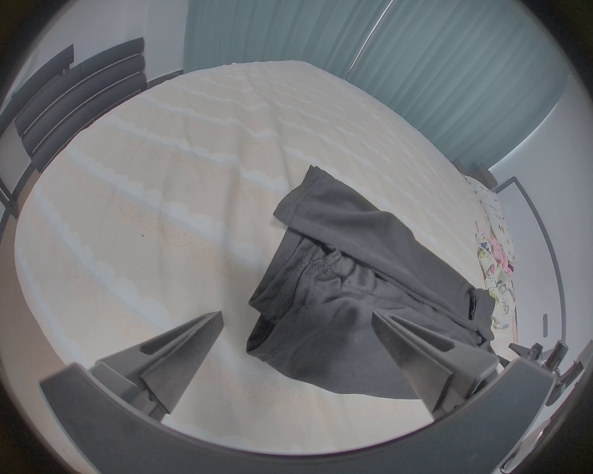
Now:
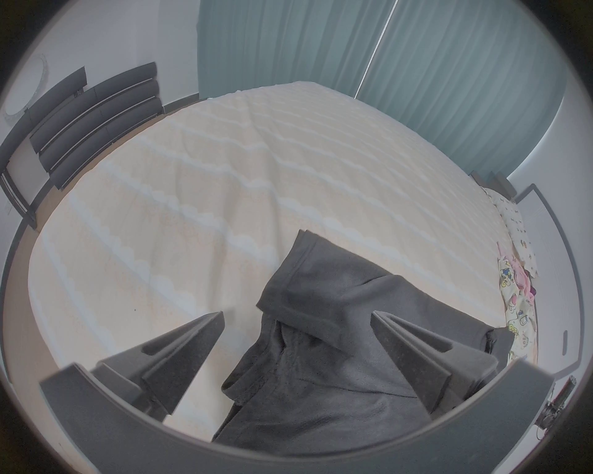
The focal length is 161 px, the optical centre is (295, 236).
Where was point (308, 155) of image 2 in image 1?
[306, 119]
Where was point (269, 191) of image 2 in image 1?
[275, 140]
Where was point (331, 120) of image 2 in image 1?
[324, 95]
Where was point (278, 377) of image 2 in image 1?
[298, 289]
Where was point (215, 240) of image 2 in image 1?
[229, 173]
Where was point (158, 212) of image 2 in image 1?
[168, 152]
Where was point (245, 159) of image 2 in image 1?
[250, 115]
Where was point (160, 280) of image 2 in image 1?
[173, 206]
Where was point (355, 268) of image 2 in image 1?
[355, 202]
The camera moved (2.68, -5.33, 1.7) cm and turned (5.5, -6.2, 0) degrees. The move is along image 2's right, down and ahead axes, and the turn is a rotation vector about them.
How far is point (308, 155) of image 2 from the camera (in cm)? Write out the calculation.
Match in image 1: (306, 119)
Lens distortion: too large to triangulate
Depth ≈ 25.3 cm
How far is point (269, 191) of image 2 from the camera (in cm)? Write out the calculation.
Match in image 1: (275, 140)
Lens distortion: too large to triangulate
Depth ≈ 18.8 cm
